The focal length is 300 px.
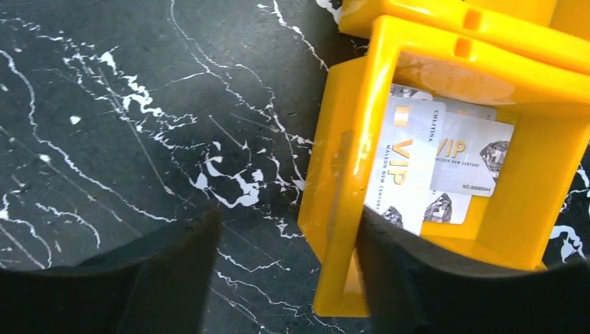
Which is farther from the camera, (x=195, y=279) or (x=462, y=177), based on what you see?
(x=462, y=177)

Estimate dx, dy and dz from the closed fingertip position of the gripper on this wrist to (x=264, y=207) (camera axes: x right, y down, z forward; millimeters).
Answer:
(-13, 6, 42)

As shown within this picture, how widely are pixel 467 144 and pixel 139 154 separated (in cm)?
21.0

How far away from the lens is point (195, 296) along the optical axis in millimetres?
110

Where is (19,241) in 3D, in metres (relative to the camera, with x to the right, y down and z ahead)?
(-0.152, 0.040, 0.167)

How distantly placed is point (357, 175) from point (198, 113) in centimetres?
10.3

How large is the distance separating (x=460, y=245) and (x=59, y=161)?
262 millimetres

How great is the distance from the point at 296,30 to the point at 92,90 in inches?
4.54

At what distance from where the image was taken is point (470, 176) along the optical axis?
8.36 inches

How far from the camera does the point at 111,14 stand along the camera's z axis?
0.496 ft

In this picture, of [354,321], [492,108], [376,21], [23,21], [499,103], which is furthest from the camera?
[354,321]

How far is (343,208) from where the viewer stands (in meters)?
0.115

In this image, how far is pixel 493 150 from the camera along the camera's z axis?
21.1 cm

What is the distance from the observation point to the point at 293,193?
0.635ft

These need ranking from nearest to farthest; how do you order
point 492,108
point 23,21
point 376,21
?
point 376,21 < point 23,21 < point 492,108

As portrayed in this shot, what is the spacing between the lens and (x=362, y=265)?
0.125 m

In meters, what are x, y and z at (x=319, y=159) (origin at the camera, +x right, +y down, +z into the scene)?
(0.017, -0.006, 0.170)

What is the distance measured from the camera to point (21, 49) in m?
0.147

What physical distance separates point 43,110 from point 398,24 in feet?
0.574

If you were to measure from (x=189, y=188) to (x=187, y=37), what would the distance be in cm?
8.5

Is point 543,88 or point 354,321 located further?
point 354,321

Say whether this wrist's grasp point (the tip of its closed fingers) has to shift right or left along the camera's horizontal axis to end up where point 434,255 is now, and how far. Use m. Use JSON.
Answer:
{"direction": "right", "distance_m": 0.041}

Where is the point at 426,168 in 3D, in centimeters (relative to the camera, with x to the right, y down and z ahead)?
(8.1, -0.1, 17.7)

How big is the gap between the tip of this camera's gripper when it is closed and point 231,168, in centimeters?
5.0

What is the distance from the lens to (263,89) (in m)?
0.175

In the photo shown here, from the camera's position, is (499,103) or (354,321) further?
(354,321)

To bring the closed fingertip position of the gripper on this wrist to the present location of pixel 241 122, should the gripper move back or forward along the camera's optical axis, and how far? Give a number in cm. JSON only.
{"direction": "forward", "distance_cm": 2.7}
